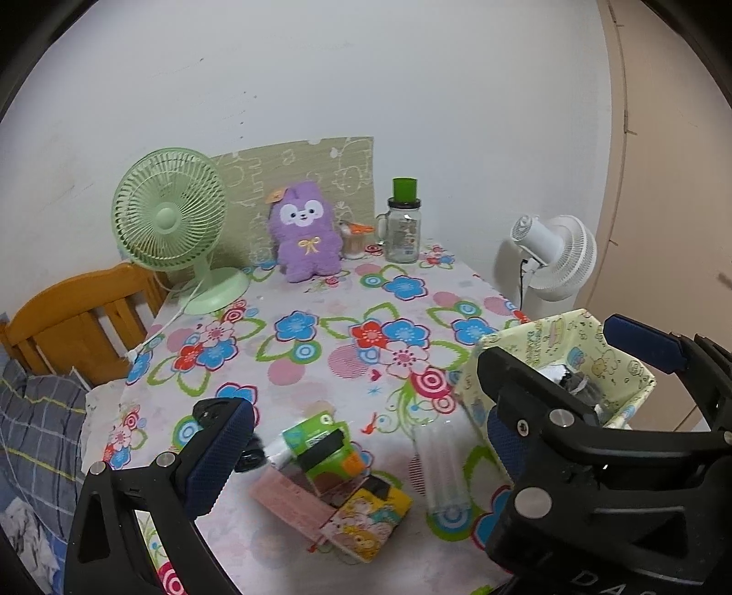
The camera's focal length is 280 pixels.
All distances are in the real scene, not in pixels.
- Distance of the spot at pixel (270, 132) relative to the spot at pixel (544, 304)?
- 128.3 centimeters.
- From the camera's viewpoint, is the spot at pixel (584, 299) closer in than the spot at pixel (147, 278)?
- No.
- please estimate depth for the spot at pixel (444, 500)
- 22.2 centimeters.
